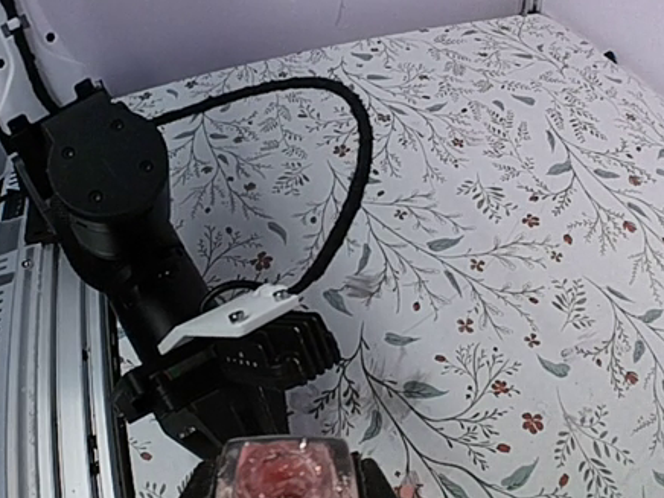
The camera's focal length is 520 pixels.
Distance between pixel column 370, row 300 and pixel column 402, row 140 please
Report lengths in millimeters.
209 mm
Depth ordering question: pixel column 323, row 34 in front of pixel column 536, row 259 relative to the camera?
No
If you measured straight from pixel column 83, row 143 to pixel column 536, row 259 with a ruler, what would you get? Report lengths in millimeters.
369 mm
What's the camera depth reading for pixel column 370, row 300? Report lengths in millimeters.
414 mm
